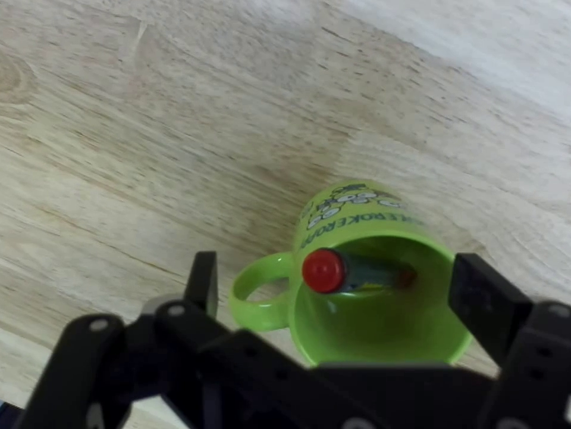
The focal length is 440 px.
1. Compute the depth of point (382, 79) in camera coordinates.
10.3 inches
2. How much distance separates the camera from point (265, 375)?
3.3 inches
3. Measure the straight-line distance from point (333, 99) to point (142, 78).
4.7 inches
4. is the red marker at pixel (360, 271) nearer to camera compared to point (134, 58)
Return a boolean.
true
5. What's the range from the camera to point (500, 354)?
5.3 inches
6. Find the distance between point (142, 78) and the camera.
10.4 inches
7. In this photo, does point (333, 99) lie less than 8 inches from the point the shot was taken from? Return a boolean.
false
